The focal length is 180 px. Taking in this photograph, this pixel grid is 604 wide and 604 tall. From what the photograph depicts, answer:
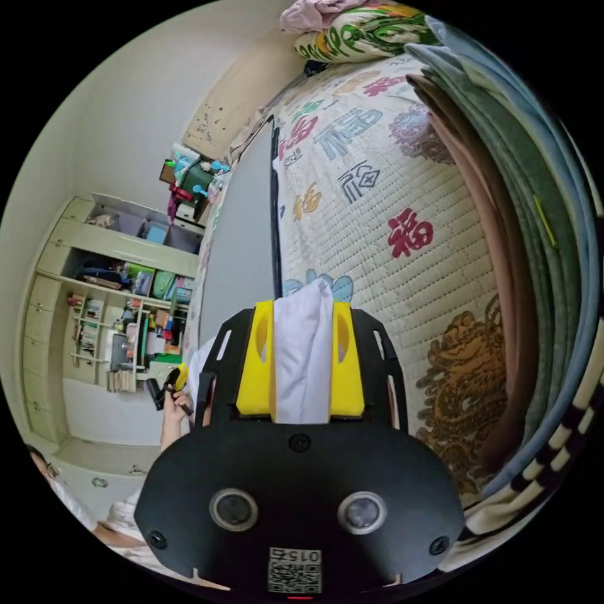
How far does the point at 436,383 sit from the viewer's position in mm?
139

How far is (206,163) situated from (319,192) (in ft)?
7.491

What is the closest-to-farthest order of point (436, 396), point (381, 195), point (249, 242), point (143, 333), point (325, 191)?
point (436, 396), point (381, 195), point (325, 191), point (249, 242), point (143, 333)

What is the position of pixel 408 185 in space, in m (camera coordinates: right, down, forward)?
(0.141, -0.164, 0.181)

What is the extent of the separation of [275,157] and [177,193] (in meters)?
2.220

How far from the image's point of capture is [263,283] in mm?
358

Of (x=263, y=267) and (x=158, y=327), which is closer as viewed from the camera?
(x=263, y=267)

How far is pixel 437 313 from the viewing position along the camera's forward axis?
0.496 feet

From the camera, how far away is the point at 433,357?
0.482 ft

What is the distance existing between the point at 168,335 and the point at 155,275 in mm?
1046

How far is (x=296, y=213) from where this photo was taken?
336 millimetres

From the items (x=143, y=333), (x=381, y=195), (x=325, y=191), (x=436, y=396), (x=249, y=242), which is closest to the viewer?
(x=436, y=396)

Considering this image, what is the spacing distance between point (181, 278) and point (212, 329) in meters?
2.897

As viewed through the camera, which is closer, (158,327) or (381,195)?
(381,195)

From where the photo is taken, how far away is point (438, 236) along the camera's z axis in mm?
155

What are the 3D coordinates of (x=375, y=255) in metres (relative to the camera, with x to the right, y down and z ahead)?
(0.092, -0.068, 0.211)

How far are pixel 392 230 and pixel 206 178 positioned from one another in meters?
2.447

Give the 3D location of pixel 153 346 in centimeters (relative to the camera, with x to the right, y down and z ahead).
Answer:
(-248.1, 61.0, 233.1)

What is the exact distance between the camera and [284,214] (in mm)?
366

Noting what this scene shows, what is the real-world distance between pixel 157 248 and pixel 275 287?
3268 mm

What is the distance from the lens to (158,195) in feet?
6.297

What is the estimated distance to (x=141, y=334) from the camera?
2.165 m

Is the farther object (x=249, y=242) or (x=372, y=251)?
(x=249, y=242)
